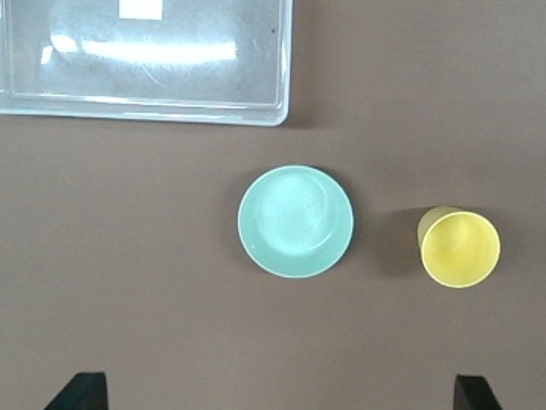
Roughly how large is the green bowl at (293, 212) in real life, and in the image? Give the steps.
Physical size ≈ 12.3 cm
Opposite edges: (238, 222), (353, 222)
Size in the image = 353 - 238 = 115 px
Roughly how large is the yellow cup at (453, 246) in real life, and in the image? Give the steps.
Physical size ≈ 7.8 cm
Opposite edges: (420, 246), (499, 246)
Size in the image = 499 - 420 = 79 px
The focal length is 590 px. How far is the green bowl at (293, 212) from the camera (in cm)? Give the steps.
Distance from the camera = focal length * physical size / size in the image = 590 * 12.3 / 115 = 63.1 cm
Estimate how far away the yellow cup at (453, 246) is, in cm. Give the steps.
Distance from the camera = focal length * physical size / size in the image = 590 * 7.8 / 79 = 58.3 cm
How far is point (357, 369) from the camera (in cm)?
68.6
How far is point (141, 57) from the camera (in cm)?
62.9
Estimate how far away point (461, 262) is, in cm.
59.6
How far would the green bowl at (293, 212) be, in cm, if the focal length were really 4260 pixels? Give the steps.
Distance from the camera = focal length * physical size / size in the image = 4260 * 12.3 / 115 = 455.6 cm
